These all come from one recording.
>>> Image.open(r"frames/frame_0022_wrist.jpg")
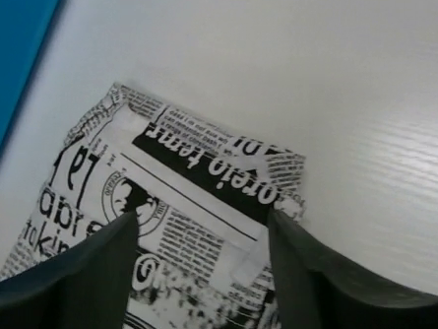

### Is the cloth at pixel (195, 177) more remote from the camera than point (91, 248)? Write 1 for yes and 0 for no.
1

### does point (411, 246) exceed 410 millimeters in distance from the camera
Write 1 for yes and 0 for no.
0

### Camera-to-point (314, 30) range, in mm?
264

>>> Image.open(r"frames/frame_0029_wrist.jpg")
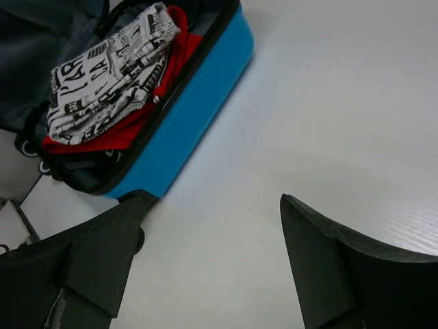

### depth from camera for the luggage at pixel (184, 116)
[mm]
405

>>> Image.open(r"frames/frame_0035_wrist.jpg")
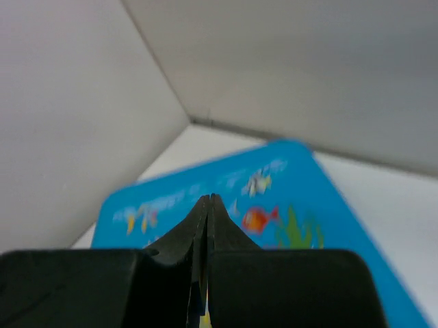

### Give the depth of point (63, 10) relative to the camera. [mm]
632

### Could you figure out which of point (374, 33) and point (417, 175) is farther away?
point (417, 175)

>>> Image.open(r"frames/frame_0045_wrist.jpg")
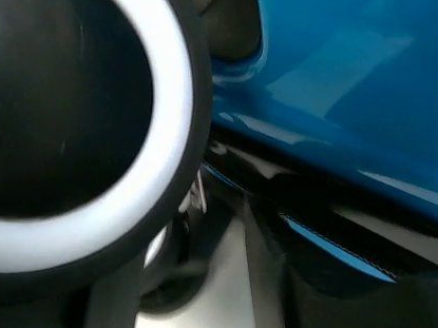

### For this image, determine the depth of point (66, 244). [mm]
64

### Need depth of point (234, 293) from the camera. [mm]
222

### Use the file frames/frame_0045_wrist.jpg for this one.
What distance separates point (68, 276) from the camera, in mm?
64

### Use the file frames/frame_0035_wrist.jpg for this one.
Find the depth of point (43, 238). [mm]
754

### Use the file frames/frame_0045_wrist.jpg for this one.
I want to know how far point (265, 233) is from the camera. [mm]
106

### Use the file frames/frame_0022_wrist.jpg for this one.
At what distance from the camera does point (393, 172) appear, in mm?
226

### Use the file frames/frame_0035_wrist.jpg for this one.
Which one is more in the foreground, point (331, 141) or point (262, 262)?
point (262, 262)

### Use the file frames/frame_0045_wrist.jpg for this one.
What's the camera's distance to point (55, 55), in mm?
62

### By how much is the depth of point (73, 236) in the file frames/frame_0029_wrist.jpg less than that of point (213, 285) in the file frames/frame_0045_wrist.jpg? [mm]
136

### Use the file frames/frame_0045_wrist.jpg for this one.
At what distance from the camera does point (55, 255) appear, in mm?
63

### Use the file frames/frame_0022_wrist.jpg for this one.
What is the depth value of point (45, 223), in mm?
278

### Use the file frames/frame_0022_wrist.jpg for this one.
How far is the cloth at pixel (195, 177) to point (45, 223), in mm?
124

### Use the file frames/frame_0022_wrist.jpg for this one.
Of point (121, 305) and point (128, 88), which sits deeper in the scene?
point (128, 88)

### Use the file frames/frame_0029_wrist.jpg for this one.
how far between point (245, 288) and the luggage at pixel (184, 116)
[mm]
249

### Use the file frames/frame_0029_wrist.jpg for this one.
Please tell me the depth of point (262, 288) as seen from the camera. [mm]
310

